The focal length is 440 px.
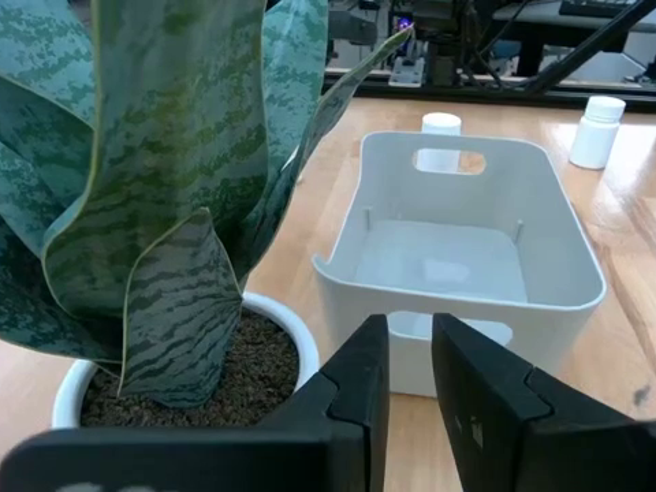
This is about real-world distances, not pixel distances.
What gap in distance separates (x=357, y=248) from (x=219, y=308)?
20.4 cm

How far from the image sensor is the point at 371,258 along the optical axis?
34.0 cm

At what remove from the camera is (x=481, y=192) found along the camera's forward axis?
0.35m

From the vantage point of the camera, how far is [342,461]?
38 mm

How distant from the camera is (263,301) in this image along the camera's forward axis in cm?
20.0

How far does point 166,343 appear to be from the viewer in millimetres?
120

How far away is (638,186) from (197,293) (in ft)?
1.54

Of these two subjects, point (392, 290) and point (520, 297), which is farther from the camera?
point (520, 297)

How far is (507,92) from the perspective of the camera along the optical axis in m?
0.63

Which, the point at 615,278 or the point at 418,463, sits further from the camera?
the point at 615,278

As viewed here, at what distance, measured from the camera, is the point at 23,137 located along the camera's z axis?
0.340 feet

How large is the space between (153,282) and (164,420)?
0.272 feet

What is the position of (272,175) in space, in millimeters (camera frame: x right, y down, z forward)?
(-15, -19, 123)

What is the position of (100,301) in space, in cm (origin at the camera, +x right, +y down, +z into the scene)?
(-5.6, 1.4, 11.4)

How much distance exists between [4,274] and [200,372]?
5.8 centimetres

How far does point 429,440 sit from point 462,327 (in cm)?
14.9

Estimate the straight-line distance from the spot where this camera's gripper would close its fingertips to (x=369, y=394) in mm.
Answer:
45

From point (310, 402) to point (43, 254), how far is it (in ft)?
0.21

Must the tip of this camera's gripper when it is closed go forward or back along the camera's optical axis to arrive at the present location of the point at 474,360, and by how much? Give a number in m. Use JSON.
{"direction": "back", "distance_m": 0.032}

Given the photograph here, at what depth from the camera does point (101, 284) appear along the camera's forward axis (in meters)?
0.11

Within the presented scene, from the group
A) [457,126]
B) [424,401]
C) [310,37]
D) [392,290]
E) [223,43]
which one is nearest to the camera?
[223,43]

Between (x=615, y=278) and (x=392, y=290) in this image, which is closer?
(x=392, y=290)

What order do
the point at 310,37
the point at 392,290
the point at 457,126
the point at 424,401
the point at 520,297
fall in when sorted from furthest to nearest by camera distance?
1. the point at 457,126
2. the point at 520,297
3. the point at 424,401
4. the point at 392,290
5. the point at 310,37

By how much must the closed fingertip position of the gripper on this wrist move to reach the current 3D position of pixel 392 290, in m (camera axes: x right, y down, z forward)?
(0.009, -0.001, 0.085)

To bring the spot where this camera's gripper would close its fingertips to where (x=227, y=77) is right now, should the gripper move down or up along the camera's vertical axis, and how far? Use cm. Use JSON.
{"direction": "up", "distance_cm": 5.0}

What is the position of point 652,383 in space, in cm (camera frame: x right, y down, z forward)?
(18.5, 7.8, 23.4)

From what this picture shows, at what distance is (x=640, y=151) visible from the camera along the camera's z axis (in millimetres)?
490
